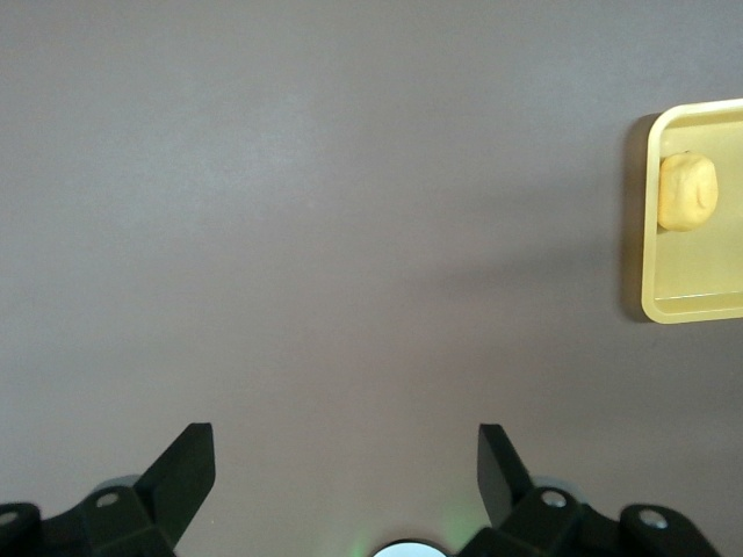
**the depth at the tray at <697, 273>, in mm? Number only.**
563

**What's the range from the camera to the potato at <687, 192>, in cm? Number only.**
49.9

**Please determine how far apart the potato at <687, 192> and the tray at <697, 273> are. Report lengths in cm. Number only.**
12.3

